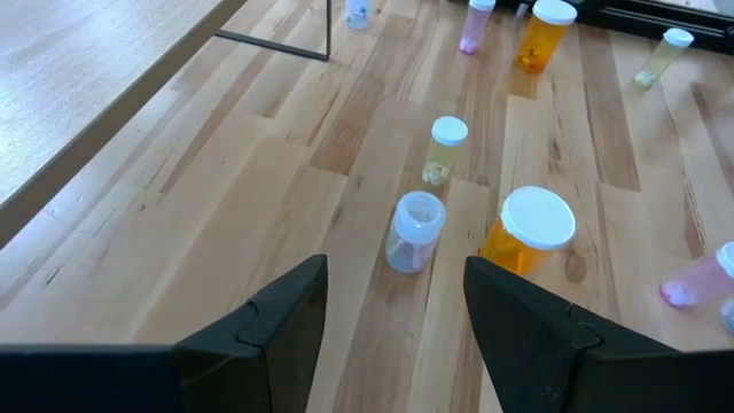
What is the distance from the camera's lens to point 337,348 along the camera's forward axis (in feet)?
0.802

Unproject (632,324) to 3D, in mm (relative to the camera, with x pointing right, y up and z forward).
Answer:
(194, -84, 271)

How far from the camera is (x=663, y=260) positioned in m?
0.304

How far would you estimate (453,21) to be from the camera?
0.497 meters

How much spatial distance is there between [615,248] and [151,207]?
1.246 feet

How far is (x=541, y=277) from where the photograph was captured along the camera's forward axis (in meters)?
0.287

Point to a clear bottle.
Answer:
(413, 231)

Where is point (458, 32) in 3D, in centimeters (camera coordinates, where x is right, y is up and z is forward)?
(11.5, 23.0, 48.0)

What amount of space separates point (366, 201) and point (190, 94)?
21.5 centimetres

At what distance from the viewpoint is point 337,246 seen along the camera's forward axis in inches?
11.33

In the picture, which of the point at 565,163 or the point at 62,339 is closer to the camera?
the point at 62,339

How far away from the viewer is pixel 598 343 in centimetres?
6.0

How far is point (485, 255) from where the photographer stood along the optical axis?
28.1 centimetres

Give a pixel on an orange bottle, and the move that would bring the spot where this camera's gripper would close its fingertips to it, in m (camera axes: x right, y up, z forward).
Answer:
[530,231], offset (0.089, 0.006, 0.118)

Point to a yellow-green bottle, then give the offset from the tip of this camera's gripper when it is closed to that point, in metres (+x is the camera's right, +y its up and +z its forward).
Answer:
[446,147], offset (0.049, 0.067, 0.177)

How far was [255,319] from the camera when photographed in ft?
0.217

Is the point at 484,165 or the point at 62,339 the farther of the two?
the point at 484,165

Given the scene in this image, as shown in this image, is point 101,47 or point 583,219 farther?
point 583,219

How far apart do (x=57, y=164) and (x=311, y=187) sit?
195 mm

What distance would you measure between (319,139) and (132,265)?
18.4 cm
